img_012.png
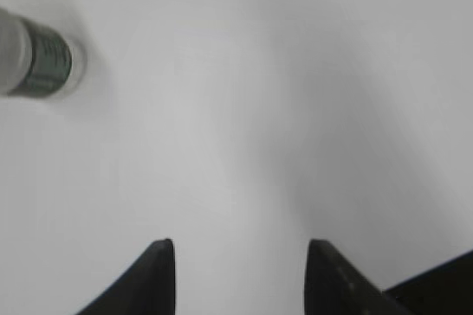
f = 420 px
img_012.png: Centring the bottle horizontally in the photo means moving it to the right.
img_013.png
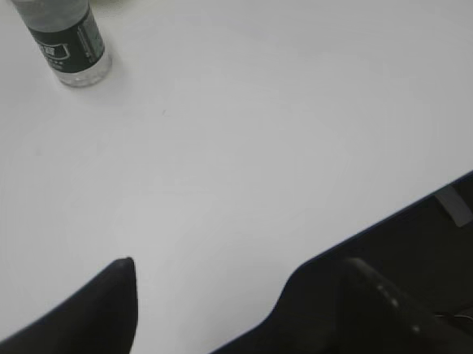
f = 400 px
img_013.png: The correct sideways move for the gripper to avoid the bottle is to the right.
